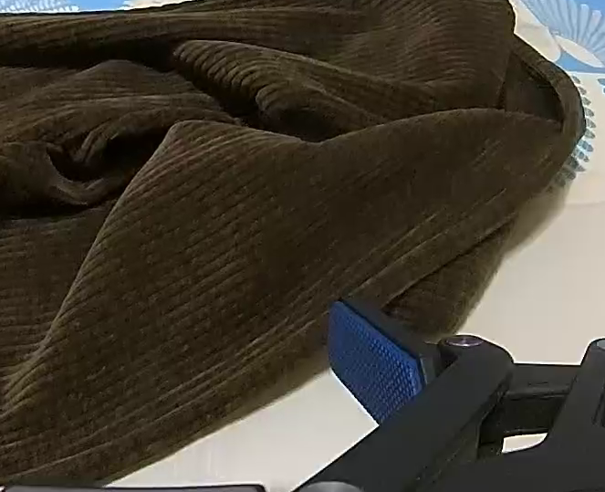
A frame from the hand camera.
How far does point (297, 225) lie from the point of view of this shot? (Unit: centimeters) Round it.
36 cm from the camera.

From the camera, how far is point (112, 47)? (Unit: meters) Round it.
The depth is 0.48 m.

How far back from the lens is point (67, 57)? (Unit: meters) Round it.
Depth: 0.48 m.

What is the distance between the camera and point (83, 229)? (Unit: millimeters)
It's about 393 mm away.

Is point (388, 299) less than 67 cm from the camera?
Yes

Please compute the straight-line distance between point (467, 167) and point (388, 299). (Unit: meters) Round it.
That's roughly 0.11 m.

